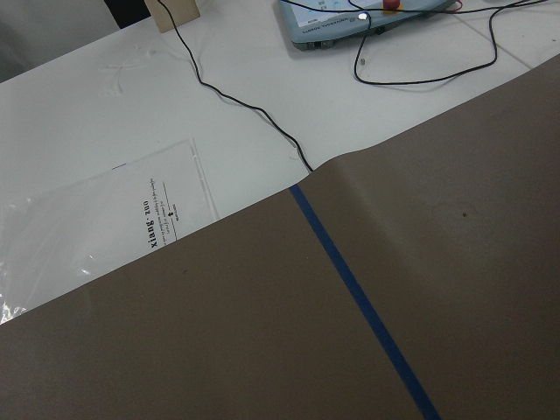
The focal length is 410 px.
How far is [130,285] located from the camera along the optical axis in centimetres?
39.8

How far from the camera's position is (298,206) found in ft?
1.34

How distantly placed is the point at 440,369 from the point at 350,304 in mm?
83

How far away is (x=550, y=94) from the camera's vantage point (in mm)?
421

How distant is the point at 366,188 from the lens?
40.4cm

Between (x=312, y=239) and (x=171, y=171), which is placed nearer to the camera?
(x=312, y=239)

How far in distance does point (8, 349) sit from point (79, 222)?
0.798 ft

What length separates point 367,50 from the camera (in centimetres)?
68.6

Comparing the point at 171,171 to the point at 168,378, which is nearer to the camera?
the point at 168,378

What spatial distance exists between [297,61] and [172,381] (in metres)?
0.56

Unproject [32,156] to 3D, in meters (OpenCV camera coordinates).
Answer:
(-0.435, -0.099, 0.713)

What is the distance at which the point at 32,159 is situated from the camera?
707 millimetres

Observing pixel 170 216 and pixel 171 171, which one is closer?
pixel 170 216

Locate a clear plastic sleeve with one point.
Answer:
(105, 236)

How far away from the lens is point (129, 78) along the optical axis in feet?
2.58

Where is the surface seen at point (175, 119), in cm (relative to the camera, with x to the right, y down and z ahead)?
(-17.8, -15.7, 68.9)

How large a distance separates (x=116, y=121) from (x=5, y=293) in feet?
1.08

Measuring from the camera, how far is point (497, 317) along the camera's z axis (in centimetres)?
31.4
